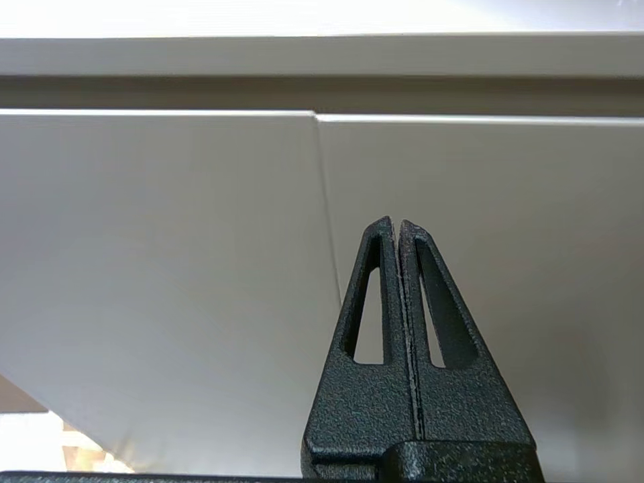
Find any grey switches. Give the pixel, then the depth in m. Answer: I'd need a view that shows the grey switches, and this one doesn't.
